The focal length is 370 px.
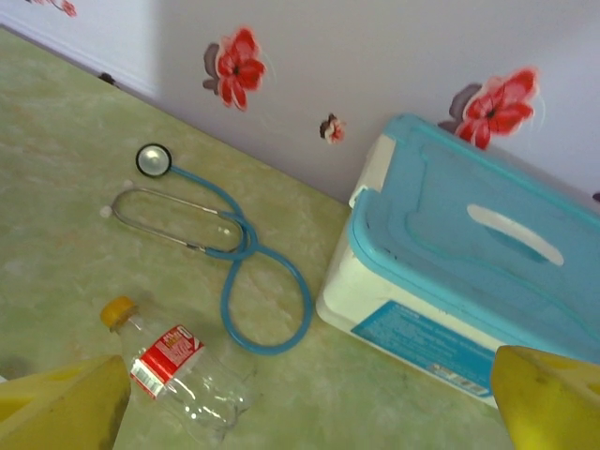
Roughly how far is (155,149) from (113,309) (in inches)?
9.21

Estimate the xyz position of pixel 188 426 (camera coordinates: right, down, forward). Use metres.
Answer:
(-0.106, 0.187, 0.337)

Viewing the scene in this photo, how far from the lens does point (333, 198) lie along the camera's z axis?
605mm

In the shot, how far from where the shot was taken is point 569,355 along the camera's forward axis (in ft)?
0.97

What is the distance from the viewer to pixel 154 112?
558 mm

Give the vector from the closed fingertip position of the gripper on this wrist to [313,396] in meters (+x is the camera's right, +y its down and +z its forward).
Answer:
(0.010, 0.147, 0.299)

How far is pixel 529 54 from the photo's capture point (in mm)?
387

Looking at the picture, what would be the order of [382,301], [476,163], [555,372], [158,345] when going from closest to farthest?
1. [555,372]
2. [158,345]
3. [382,301]
4. [476,163]

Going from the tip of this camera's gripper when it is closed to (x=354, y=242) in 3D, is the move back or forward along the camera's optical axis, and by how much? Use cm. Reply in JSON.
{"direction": "forward", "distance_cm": 21.2}

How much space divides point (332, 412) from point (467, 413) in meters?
0.18

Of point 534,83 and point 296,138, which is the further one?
point 296,138

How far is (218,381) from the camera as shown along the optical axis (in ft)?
1.04

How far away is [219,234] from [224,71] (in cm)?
23.0

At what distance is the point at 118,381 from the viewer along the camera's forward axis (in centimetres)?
9.0

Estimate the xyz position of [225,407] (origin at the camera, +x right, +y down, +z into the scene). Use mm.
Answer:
(-67, 157, 313)

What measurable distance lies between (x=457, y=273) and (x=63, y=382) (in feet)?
0.98

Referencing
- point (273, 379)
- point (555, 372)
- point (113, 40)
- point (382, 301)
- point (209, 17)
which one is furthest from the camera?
point (113, 40)

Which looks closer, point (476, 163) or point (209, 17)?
point (476, 163)

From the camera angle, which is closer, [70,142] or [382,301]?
[382,301]

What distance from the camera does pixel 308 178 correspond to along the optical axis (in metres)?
0.59

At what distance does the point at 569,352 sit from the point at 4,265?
53.1 centimetres

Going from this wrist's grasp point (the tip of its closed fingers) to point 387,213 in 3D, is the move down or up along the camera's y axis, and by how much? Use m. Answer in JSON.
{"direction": "up", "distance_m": 0.048}

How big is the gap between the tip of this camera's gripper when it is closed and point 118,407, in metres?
0.05

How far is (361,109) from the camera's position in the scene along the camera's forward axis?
48.7cm

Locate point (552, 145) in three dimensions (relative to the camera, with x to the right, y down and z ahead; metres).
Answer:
(0.307, -0.098, 0.444)

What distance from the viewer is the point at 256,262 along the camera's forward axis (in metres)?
0.46
